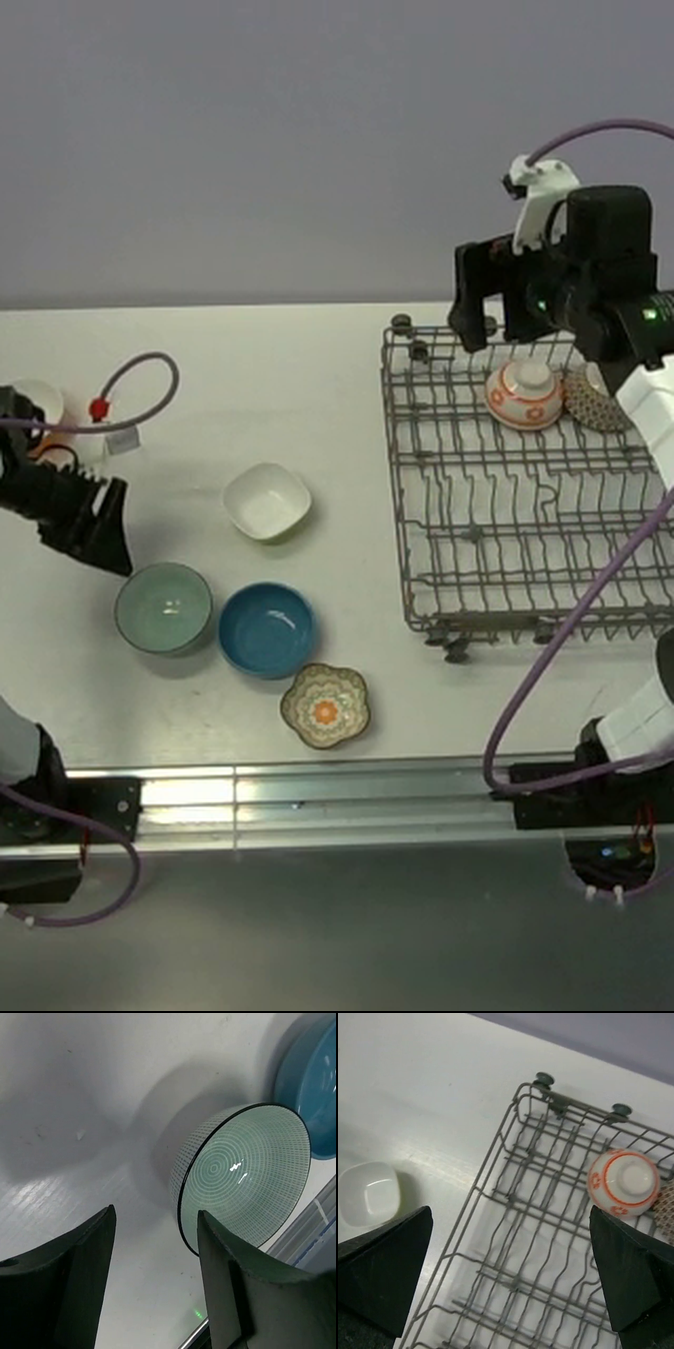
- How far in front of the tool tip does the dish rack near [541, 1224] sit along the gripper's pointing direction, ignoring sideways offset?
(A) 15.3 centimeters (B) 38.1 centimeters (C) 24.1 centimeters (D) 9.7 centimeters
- (A)
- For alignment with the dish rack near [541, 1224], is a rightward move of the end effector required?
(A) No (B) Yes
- (B)
